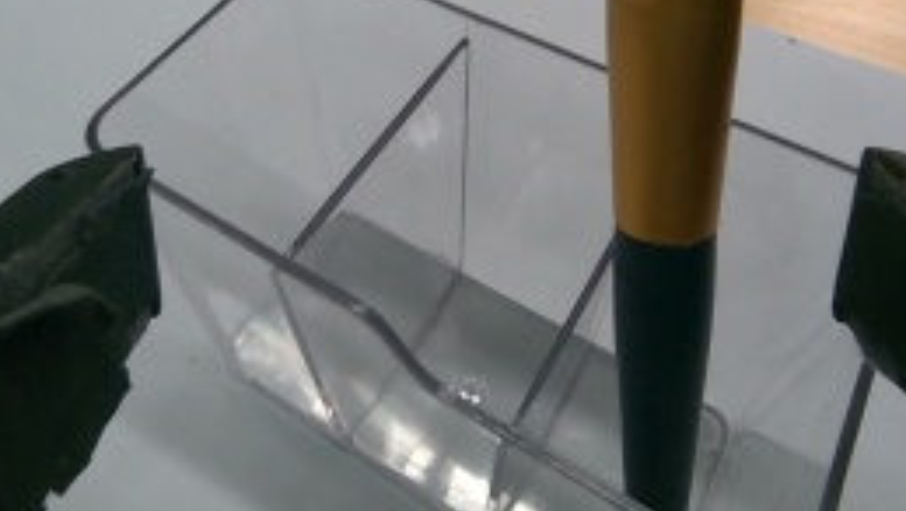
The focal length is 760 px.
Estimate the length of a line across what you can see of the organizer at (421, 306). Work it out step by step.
Real span ≈ 13.0 cm
Edges: (97, 121), (856, 436)
Span in the image = sqrt((856 - 97)^2 + (436 - 121)^2) = 822 px
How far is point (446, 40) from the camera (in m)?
0.15
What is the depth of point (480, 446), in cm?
12.0
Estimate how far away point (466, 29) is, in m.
0.14
